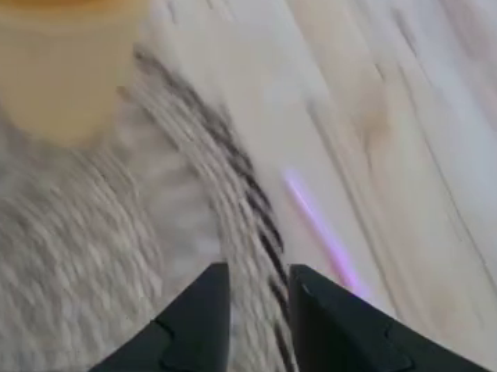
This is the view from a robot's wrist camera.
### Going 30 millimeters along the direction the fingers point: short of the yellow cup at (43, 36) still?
yes

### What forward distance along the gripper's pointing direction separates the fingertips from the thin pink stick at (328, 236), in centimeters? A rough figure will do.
14

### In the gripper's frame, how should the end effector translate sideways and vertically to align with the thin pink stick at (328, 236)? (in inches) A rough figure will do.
2 to the right and 2 down

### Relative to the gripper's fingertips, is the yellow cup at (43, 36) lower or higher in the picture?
higher

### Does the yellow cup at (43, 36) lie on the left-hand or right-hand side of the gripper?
left

